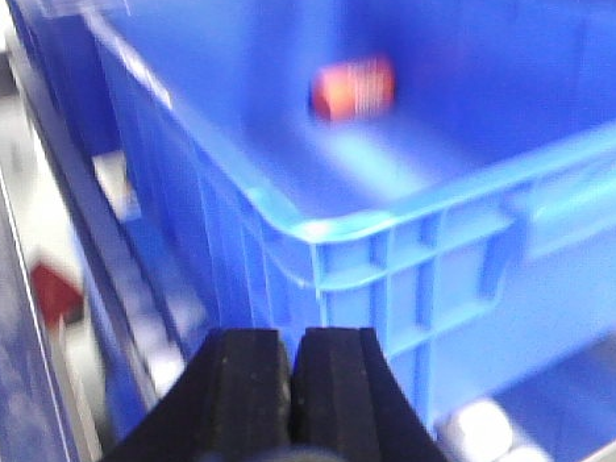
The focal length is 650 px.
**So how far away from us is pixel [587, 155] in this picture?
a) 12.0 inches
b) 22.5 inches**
a

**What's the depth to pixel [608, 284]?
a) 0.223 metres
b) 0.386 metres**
b

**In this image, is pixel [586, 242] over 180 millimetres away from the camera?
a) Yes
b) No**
a

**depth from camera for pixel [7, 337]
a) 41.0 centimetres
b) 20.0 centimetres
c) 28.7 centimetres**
a

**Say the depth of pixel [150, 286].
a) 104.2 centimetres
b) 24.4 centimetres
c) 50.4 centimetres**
c

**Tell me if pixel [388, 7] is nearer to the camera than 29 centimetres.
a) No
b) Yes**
a

